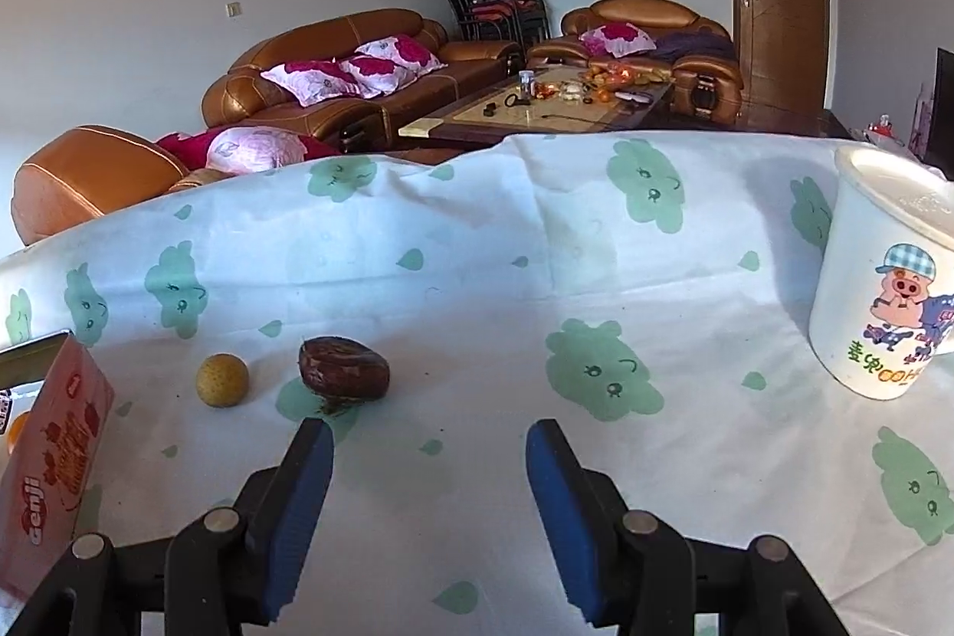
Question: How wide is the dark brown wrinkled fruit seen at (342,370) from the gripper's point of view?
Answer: Best guess: 0.038 metres.

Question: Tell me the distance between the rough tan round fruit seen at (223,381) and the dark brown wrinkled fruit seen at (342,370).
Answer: Somewhere around 0.066 metres.

